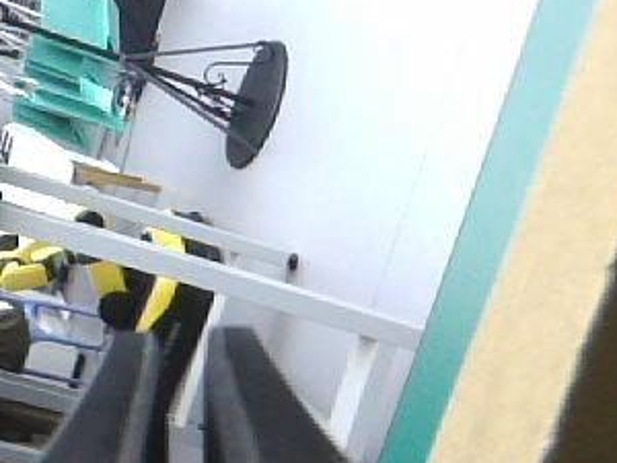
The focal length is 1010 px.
**How far is the point at [89, 429] from me, looking through this camera, in centimeters? No need to be exact. Leave out the unit.**
9

**How much distance separates the camera from the point at [284, 410], in centimeters? No need to be exact. Leave out the unit.**
10

**What's the z-distance of the point at [235, 429] from the camera, in centimeters? No need to be exact. Leave out the unit.**
9

**the depth at the point at [221, 412], in centimeters? No need to be exact. Leave out the unit.**
10

